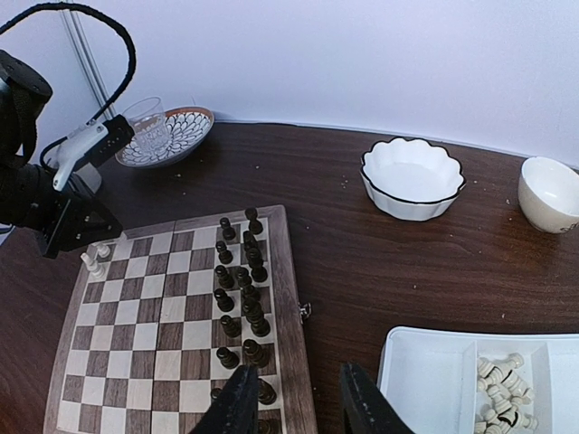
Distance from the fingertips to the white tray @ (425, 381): 20.7 cm.
